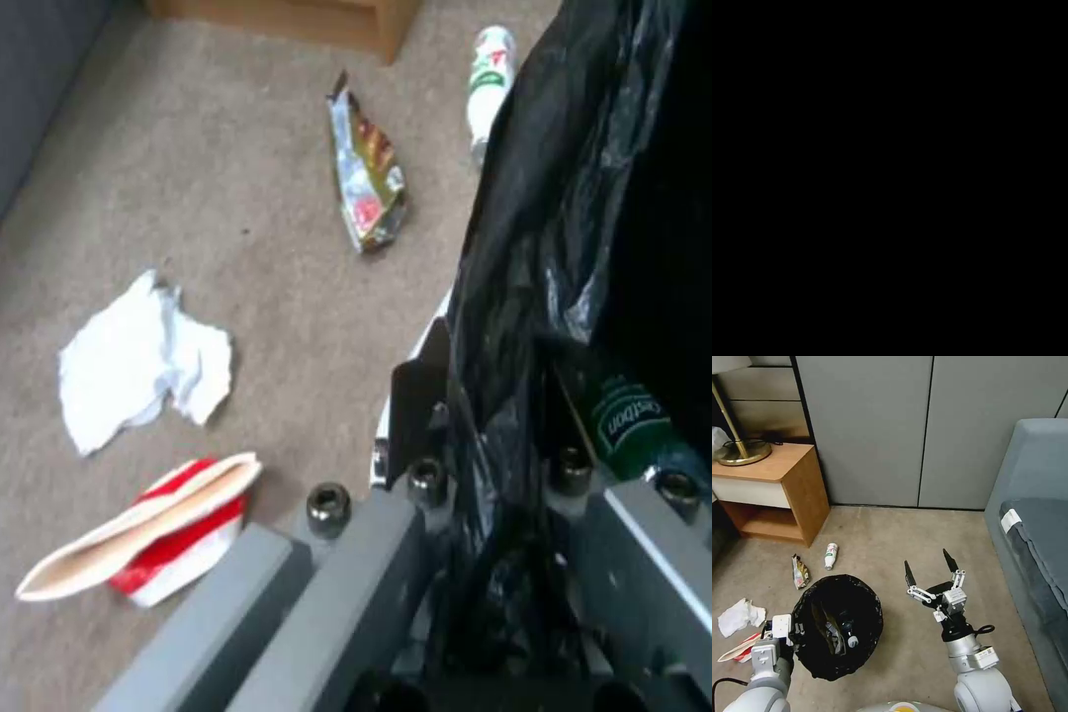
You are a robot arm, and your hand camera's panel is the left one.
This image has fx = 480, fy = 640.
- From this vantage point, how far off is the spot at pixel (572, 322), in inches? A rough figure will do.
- Roughly 4 inches.
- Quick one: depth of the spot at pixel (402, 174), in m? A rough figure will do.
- 0.54 metres from the camera.
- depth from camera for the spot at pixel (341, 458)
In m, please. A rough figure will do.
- The spot at pixel (341, 458) sits about 0.40 metres away.
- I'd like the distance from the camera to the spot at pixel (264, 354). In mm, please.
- The depth is 463 millimetres.
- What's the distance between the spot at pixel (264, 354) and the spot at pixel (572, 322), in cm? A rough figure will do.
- Best guess: 38 centimetres.
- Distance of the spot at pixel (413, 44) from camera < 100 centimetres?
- yes
